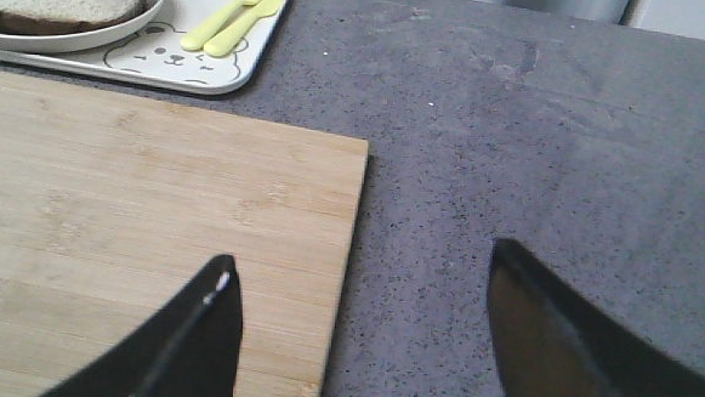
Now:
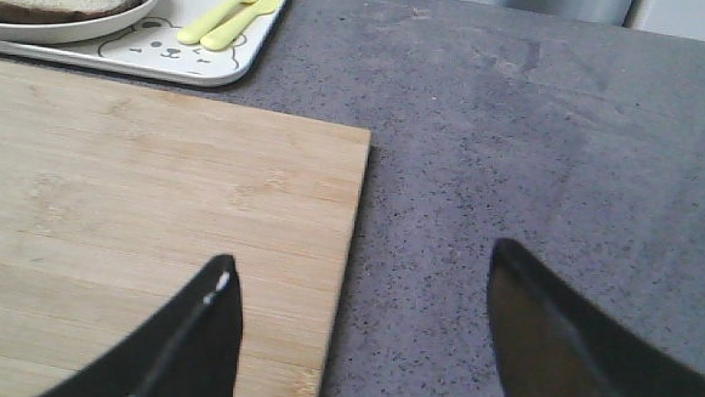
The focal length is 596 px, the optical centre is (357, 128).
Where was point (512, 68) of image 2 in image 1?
[509, 71]
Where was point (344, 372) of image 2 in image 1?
[341, 383]
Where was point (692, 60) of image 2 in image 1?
[687, 59]
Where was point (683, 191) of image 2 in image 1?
[671, 198]
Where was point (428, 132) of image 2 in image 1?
[425, 140]
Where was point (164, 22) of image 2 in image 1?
[167, 27]
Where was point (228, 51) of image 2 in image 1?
[230, 57]
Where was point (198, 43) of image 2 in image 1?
[201, 49]
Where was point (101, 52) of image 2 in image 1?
[107, 61]
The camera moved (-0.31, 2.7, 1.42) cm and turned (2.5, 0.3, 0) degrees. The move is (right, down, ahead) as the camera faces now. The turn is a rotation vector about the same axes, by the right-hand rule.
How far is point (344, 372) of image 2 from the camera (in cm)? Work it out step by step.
Same point in image 1: (341, 383)
Lens distortion: small
With the camera's turn undone = (341, 383) rotated by (-2.5, -0.3, 0) degrees = (338, 414)
Parallax in y = 414 − 372 = 42 px
Pixels from centre = 414 − 128 = 286 px
Depth = (focal length × move down − pixels from centre × move ahead) ÷ parallax = (596 × 2.7 − 286 × 1.42) ÷ 42 = (1609.2 − 406.12) ÷ 42 = 1203.08 ÷ 42 = 28.6 cm
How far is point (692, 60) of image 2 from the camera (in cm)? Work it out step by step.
Same point in image 1: (687, 59)
Lens distortion: small
With the camera's turn undone = (687, 59) rotated by (-2.5, -0.3, 0) degrees = (682, 85)
Parallax in y = 85 − 60 = 25 px
Pixels from centre = 85 − 128 = -43 px
Depth = (focal length × move down − pixels from centre × move ahead) ÷ parallax = (596 × 2.7 − (-43) × 1.42) ÷ 25 = (1609.2 − (-61.06)) ÷ 25 = 1670.26 ÷ 25 = 66.8 cm
